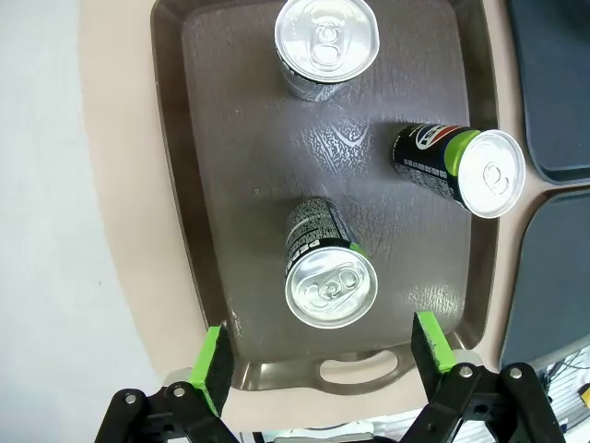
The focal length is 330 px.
how far behind pixel [81, 136], depth-wise, is pixel [395, 317]? Round it. Answer in a sentence. The gap is 8 cm.
Let me know the depth of pixel [506, 377]. Round it. Answer in a sentence. The camera is 8 cm from pixel [506, 377].
need distance pixel [506, 377] to pixel [369, 183]
Round it. Answer in a sentence. It's about 22 cm.
From this vantage point, how far off is pixel [377, 395]? Round it. Tell me briefly. Somewhere near 38 cm.
